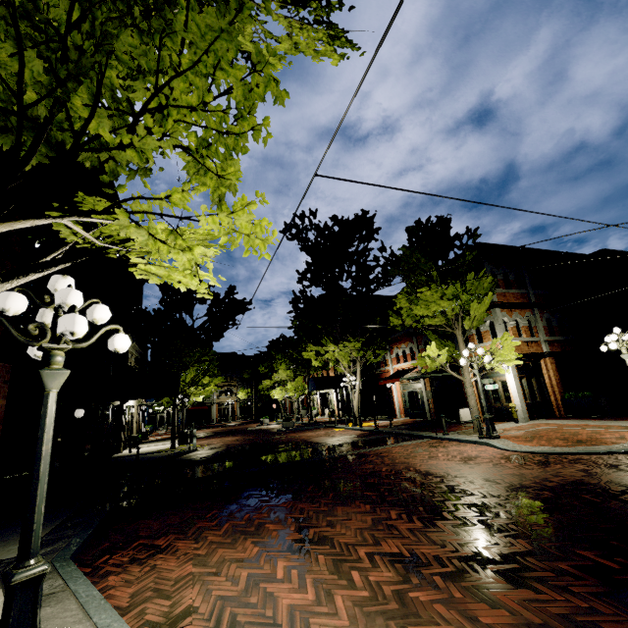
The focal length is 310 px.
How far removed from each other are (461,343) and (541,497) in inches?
372

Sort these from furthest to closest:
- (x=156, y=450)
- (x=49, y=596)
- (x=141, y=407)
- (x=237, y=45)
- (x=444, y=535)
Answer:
(x=141, y=407), (x=156, y=450), (x=444, y=535), (x=49, y=596), (x=237, y=45)

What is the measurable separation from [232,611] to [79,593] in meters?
2.05

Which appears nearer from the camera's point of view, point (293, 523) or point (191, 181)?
point (191, 181)

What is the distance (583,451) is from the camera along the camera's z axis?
8.95 m

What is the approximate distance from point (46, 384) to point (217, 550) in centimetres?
386

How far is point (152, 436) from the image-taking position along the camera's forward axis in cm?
3425

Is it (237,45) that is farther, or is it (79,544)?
(79,544)

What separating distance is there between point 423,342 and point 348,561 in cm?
1973

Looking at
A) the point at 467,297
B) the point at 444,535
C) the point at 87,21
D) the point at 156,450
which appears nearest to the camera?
the point at 87,21

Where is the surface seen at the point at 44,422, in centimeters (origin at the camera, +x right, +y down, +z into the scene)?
(-268, 108, 313)

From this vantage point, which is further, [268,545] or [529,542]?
[268,545]

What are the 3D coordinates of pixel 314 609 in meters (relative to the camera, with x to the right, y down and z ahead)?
(0.01, 3.26, 3.46)

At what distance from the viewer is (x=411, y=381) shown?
24828 millimetres

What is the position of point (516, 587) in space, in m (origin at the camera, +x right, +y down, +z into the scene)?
(2.27, 3.06, 3.51)

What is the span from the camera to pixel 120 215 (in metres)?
1.41

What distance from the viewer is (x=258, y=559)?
4691 mm

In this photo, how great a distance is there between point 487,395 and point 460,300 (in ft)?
24.0

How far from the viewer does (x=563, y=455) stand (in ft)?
29.6

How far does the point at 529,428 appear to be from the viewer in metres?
13.8

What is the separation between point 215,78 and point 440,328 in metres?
15.6

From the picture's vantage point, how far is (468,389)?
1430cm

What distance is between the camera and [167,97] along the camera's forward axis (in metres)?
1.30
